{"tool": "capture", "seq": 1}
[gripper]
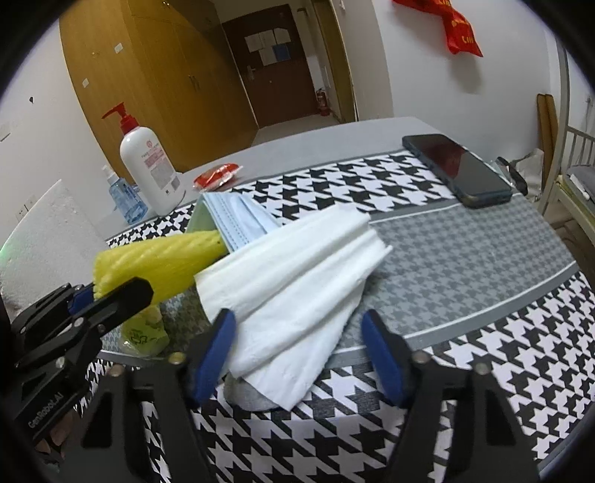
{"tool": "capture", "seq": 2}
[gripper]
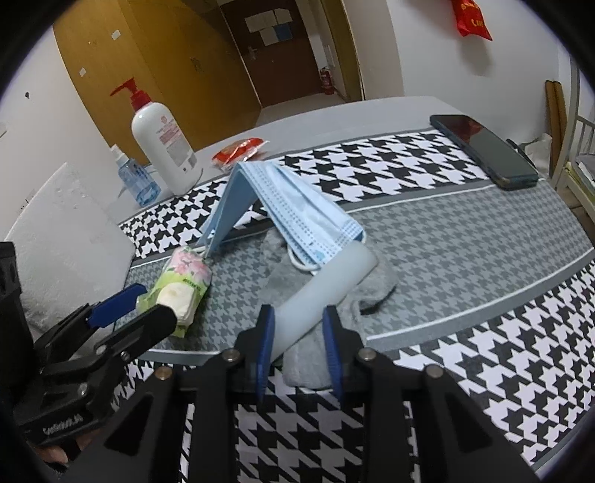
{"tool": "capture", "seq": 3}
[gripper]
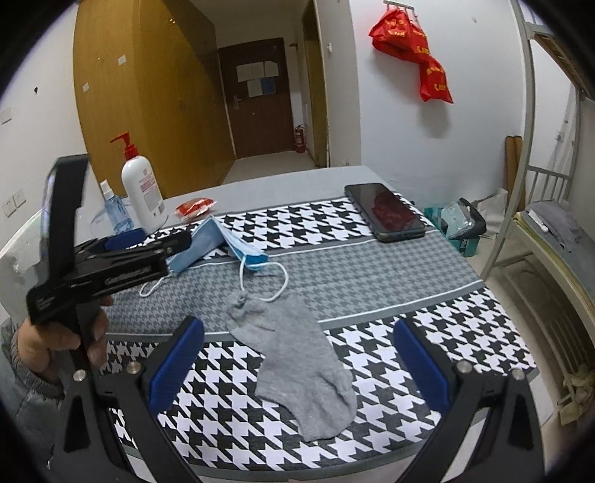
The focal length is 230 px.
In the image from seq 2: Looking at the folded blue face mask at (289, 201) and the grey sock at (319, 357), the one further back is the folded blue face mask.
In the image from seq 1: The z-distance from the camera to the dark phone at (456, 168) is 19.7 cm.
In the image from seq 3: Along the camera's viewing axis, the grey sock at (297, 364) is 16.2 cm out.
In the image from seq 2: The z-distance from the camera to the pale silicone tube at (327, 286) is 12.7 cm.
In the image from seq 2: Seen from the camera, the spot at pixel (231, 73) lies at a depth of 201.8 cm.
